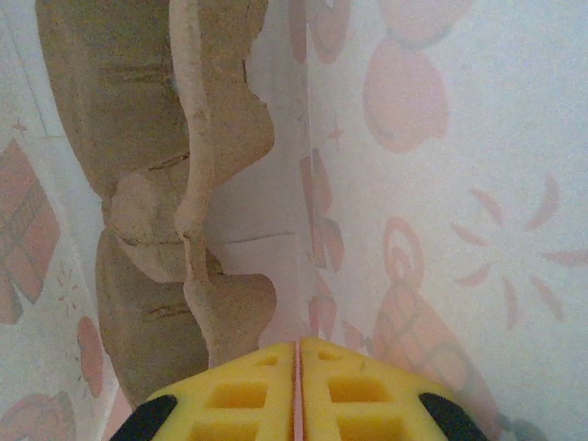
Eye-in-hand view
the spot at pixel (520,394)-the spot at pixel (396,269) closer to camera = the spot at pixel (520,394)
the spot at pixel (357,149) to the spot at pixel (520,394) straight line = 5.3 cm
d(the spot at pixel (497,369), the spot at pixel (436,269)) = 1.7 cm
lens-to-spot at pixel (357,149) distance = 8.0 cm
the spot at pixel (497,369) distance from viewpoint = 5.4 cm
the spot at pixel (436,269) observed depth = 6.2 cm
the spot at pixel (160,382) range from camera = 13.4 cm
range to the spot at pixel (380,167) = 7.2 cm
